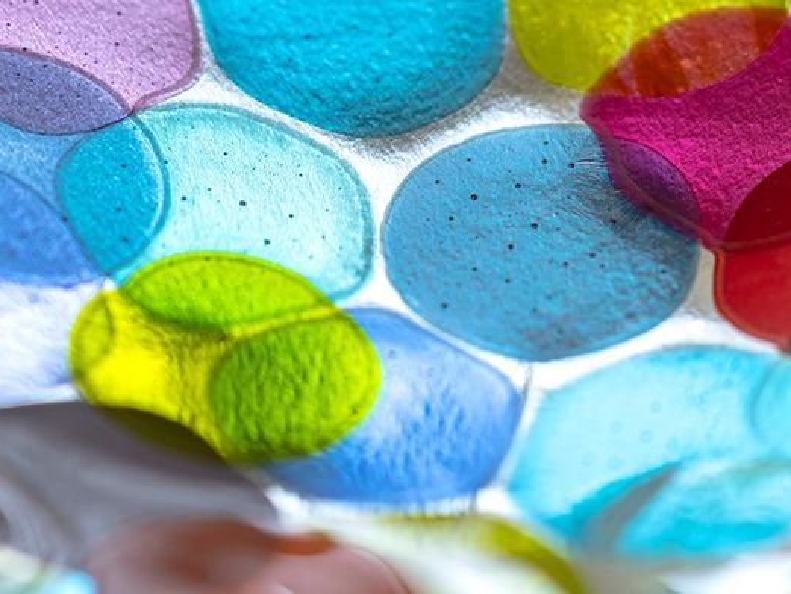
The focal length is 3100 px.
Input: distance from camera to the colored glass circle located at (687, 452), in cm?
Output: I'd estimate 22.6 centimetres.
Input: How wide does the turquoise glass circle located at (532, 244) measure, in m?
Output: Probably around 0.024 metres.
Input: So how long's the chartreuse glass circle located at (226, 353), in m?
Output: It's 0.023 metres long.
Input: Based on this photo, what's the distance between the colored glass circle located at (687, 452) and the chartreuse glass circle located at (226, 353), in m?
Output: Estimated: 0.035 metres.
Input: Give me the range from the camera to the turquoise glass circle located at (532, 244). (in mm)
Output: I'd say 239 millimetres.
